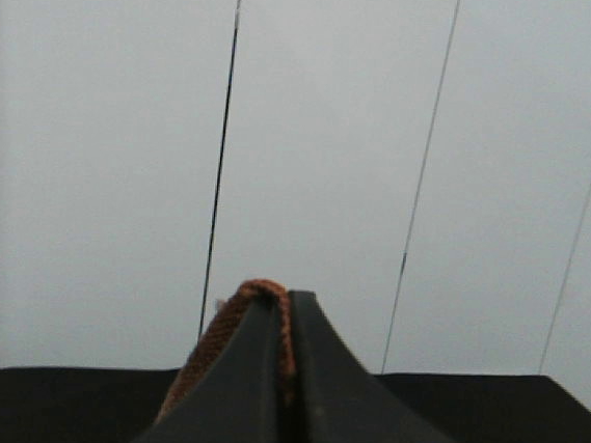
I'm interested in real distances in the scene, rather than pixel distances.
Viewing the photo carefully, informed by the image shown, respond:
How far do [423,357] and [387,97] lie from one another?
52.9cm

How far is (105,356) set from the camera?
889 mm

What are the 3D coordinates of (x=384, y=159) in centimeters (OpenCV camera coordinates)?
(15.5, -10.8, 89.0)

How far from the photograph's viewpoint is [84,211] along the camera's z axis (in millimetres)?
799

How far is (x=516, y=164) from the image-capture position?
951 millimetres

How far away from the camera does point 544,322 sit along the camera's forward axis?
108.6cm

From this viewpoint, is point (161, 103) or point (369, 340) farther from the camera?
point (369, 340)

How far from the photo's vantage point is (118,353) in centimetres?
89.3

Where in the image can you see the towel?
(222, 333)

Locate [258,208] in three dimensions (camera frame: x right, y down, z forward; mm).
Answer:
(-63, -23, 866)

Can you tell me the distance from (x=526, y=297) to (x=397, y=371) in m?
0.297

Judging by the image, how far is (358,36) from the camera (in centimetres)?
80.9

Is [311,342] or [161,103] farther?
[161,103]

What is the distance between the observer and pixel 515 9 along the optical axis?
33.63 inches

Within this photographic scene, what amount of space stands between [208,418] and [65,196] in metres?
0.796

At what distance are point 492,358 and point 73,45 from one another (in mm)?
973

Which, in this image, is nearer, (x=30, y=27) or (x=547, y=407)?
(x=30, y=27)

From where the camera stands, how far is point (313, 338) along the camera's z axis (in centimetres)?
9.4
